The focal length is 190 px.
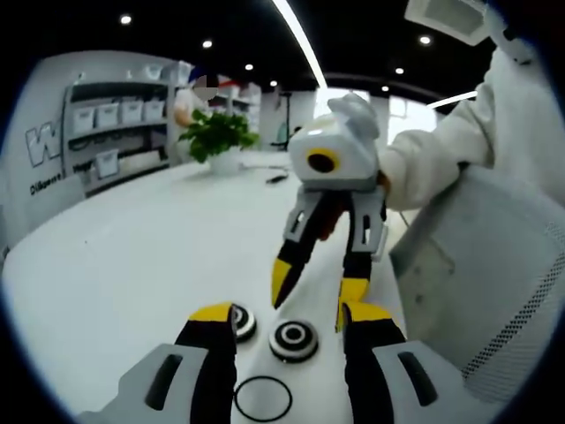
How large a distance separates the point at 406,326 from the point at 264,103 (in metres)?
5.163

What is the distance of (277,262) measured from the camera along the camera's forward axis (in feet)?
0.590

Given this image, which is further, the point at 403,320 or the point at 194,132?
the point at 194,132

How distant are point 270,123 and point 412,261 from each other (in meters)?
4.806

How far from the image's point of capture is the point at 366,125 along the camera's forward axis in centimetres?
12.9

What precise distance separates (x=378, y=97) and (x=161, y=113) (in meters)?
4.971

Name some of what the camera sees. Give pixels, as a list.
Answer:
- loose black rubber ring (262, 398)

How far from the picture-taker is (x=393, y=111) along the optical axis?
153.77 inches

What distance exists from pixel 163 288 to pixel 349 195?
242mm

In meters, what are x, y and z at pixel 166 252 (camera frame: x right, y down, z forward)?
(-0.194, 0.058, 0.257)

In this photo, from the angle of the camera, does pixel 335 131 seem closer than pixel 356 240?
Yes

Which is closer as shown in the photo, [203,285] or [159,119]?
[203,285]

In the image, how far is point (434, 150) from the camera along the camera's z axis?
0.621 ft

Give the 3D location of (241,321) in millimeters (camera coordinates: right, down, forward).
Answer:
(-39, 92, 145)

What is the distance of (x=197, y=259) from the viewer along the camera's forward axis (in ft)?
0.823

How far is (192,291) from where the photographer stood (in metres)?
0.193

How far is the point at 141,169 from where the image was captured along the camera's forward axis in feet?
5.745

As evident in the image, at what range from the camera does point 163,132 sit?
2185 mm
